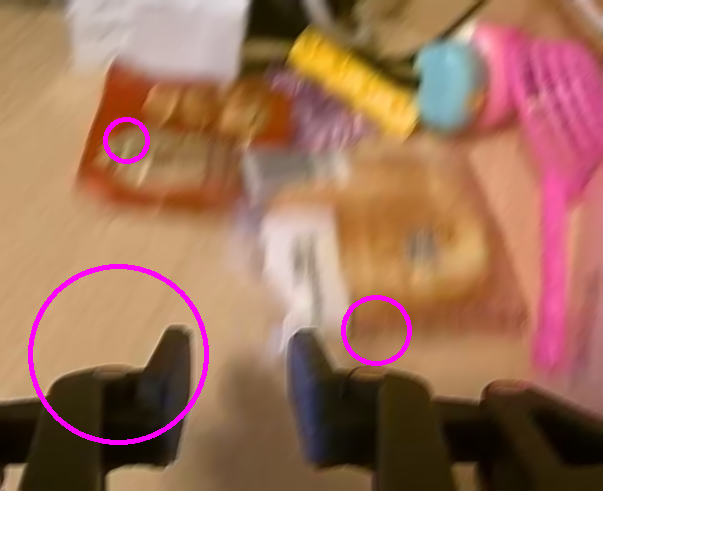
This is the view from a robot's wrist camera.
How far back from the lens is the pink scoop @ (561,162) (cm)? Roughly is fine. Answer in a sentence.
The estimated depth of the pink scoop @ (561,162) from the camera is 26cm.
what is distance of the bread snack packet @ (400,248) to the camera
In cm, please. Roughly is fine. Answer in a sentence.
Seen from the camera, the bread snack packet @ (400,248) lies at a depth of 22cm.
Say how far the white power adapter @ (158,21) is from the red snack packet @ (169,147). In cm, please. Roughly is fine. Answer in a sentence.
A straight line from the white power adapter @ (158,21) to the red snack packet @ (169,147) would be 6cm long.
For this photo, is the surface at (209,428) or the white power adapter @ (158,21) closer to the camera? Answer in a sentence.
Between the surface at (209,428) and the white power adapter @ (158,21), the one more in the foreground is the surface at (209,428).
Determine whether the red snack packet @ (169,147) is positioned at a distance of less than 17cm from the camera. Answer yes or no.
no
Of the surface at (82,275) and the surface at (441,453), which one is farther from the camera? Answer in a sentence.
For the surface at (441,453) versus the surface at (82,275), the deeper object is the surface at (82,275).
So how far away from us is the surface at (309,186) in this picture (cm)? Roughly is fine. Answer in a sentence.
The camera is separated from the surface at (309,186) by 22cm.
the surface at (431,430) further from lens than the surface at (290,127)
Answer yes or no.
no
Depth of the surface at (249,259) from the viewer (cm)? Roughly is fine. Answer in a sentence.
From the lens, the surface at (249,259) is about 24cm away.
